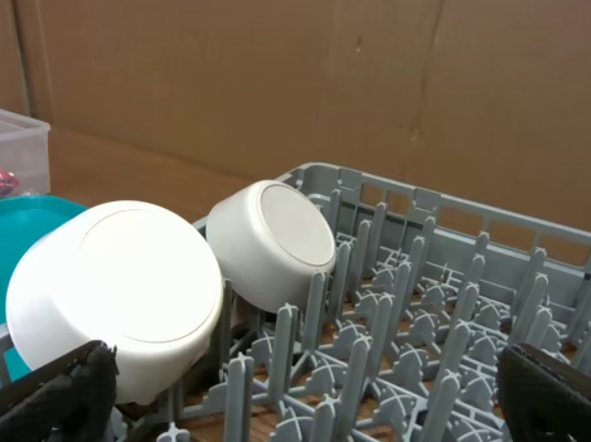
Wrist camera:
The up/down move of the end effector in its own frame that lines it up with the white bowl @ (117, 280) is 5.4 cm down.
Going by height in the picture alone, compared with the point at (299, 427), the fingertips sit higher.
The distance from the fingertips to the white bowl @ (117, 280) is 16.3 cm.
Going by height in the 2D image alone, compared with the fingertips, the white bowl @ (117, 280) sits higher.
